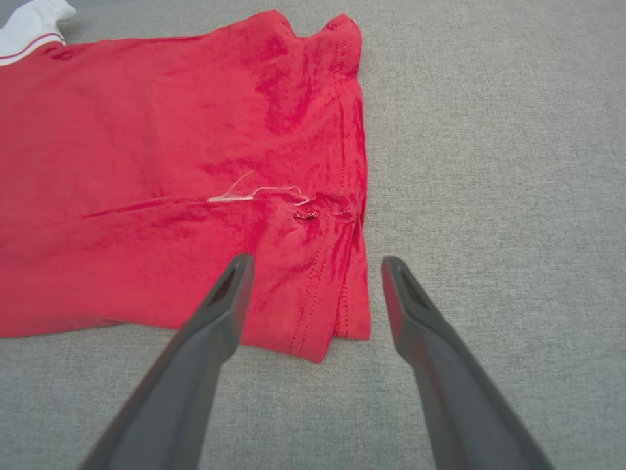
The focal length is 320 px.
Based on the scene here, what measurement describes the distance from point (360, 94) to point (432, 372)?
19.6cm

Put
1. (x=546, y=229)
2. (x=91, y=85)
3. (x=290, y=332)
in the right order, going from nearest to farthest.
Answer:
(x=290, y=332)
(x=546, y=229)
(x=91, y=85)

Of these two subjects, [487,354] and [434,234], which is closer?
[487,354]

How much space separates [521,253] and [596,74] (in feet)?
0.568

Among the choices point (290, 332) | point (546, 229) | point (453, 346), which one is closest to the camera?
point (453, 346)

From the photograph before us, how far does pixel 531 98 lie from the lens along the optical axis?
0.229 meters

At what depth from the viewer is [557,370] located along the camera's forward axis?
16.3cm

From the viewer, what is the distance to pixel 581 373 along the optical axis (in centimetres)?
16.1

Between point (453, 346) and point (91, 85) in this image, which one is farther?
point (91, 85)

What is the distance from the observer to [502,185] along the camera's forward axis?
20.0cm

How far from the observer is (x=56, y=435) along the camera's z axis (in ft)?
0.542

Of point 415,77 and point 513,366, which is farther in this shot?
point 415,77

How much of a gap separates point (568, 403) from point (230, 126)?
253mm

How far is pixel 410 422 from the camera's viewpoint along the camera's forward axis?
0.159 m

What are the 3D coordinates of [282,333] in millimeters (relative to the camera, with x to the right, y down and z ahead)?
(-16, 50, 161)

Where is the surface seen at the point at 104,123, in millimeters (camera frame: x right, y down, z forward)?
(-158, -84, 234)

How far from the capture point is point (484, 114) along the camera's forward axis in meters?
0.224

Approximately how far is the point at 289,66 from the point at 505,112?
0.511 ft

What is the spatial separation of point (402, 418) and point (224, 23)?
0.338 m

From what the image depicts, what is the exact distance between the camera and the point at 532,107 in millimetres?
225

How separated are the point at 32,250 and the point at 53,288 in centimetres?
3.3

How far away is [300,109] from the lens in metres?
0.225

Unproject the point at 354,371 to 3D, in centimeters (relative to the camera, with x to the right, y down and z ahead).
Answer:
(2.1, 7.1, 16.7)
